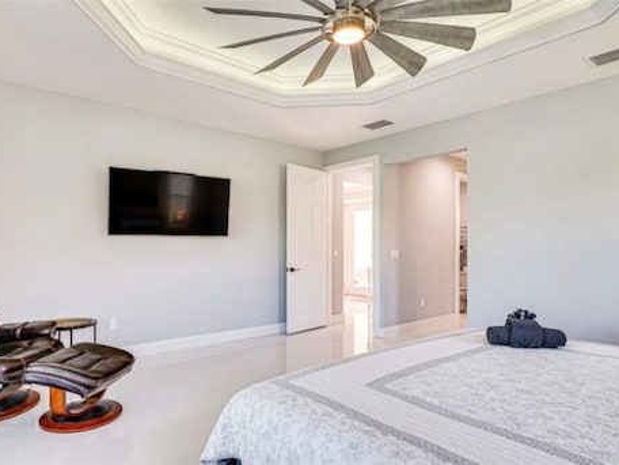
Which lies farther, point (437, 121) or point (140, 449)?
point (437, 121)

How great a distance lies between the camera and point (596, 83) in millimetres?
3781

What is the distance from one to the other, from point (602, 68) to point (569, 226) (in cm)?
133

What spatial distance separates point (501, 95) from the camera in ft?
13.4

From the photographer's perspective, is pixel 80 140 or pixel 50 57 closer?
pixel 50 57

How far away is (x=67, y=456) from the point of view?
220cm

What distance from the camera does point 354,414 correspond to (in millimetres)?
1361

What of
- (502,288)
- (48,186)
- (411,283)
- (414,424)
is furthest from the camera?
(411,283)

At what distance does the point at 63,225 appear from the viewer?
3.76m

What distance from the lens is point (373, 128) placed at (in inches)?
199

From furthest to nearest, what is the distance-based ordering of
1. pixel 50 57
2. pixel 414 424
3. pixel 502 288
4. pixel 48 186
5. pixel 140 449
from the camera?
pixel 502 288, pixel 48 186, pixel 50 57, pixel 140 449, pixel 414 424

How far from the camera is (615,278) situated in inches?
144

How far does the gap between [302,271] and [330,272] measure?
2.19 feet

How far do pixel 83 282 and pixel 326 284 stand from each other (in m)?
3.36

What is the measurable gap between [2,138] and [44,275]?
129 cm

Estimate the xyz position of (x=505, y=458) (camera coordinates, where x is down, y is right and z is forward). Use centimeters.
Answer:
(60, 52, 113)

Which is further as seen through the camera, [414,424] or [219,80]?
[219,80]

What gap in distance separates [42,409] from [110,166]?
2356mm

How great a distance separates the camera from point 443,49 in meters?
3.59

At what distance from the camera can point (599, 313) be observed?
12.2ft

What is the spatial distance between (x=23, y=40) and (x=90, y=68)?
526 millimetres

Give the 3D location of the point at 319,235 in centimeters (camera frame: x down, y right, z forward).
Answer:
(5, 13, 599)

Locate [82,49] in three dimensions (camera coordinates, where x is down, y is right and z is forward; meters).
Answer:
(-1.38, -1.72, 2.93)
